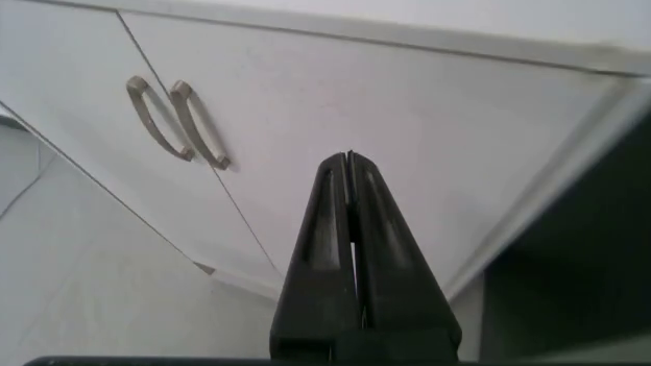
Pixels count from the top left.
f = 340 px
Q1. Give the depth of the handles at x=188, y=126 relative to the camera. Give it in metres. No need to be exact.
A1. Estimated at 0.29 metres.

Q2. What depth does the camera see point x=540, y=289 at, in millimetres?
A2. Its depth is about 562 millimetres.

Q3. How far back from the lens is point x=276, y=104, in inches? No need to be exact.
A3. Somewhere near 10 inches.

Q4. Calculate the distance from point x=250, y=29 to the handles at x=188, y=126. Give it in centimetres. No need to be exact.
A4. I'd say 12 centimetres.

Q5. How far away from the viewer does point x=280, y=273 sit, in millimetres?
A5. 674 millimetres.

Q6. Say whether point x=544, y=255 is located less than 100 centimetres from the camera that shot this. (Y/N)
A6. Y

